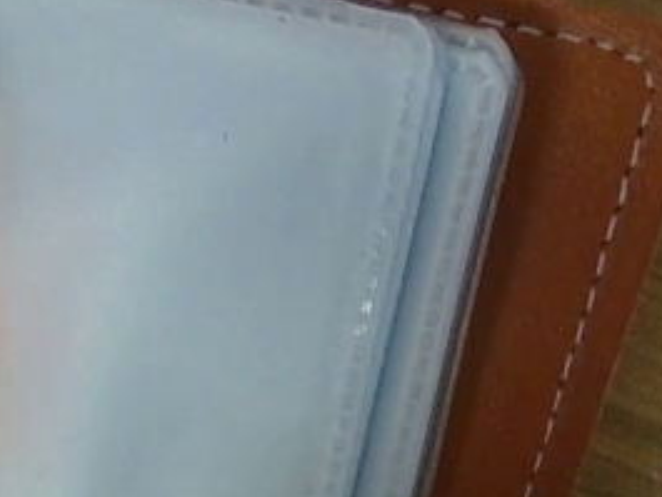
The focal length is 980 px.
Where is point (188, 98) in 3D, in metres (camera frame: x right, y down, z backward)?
(-0.011, -0.012, -0.079)

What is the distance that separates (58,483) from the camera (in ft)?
0.28

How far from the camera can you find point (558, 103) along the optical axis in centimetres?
8.2

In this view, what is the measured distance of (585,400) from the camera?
0.09 m

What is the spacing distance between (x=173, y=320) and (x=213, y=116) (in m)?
0.02

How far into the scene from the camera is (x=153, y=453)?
0.279 ft

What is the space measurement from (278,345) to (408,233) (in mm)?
14

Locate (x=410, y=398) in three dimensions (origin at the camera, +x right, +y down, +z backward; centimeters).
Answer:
(0.7, 1.3, -8.2)

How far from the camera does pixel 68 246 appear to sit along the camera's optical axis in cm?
8.3

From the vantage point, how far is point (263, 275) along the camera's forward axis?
0.08 metres

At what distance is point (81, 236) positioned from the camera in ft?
0.27

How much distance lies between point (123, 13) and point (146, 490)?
0.133 ft

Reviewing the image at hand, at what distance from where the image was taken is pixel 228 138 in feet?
0.26

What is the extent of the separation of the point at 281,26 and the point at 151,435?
36 mm
